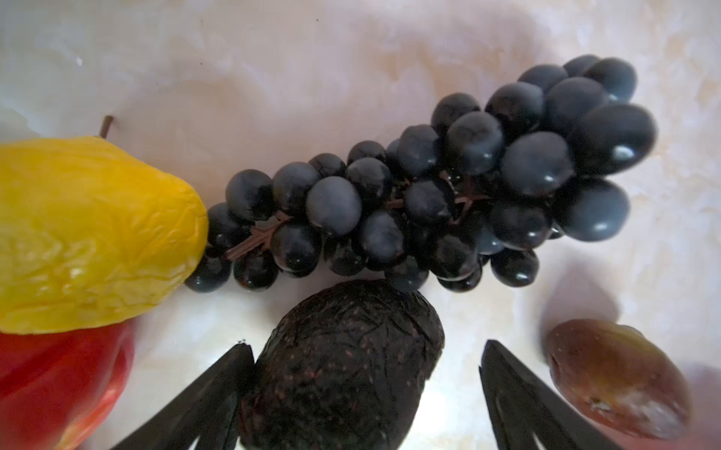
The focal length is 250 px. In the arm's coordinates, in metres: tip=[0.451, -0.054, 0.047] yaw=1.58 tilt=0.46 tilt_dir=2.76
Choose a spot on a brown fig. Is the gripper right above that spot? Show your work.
Brown fig: at (616, 374)
Where the gripper would land: (363, 357)
Gap right in the image ≈ 0.114 m
Gap up in the image ≈ -0.018 m
Image right, in the arm's axes = (cos(yaw), sin(yaw)) = (cos(1.58), sin(1.58)) = (-0.009, 1.000)
Image up, in the arm's axes = (-sin(yaw), cos(yaw)) = (-1.000, -0.009)
Move = gap right * image right + gap up * image up = 0.114 * (-0.009, 1.000) + (-0.018) * (-1.000, -0.009) = (0.017, 0.114) m
Target = tip + move = (0.451, -0.054) + (0.017, 0.114) = (0.468, 0.060) m
Distance to move = sqrt(0.017^2 + 0.114^2) = 0.115 m
Lined up (within 0.02 m)? 0.115 >= 0.02, so no
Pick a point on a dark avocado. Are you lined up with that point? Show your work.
Dark avocado: at (343, 365)
Where the gripper would land: (363, 357)
Gap right in the image ≈ -0.010 m
Gap up in the image ≈ 0.008 m, ignoring height (the point only appears below the landing spot because of the viewpoint)
Image right, in the arm's axes = (cos(yaw), sin(yaw)) = (cos(1.58), sin(1.58)) = (-0.009, 1.000)
Image up, in the arm's axes = (-sin(yaw), cos(yaw)) = (-1.000, -0.009)
Move = gap right * image right + gap up * image up = -0.010 * (-0.009, 1.000) + 0.008 * (-1.000, -0.009) = (-0.008, -0.010) m
Target = tip + move = (0.451, -0.054) + (-0.008, -0.010) = (0.443, -0.064) m
Distance to move = sqrt((-0.008)^2 + (-0.010)^2) = 0.013 m
Lined up (within 0.02 m)? 0.013 < 0.02, so yes
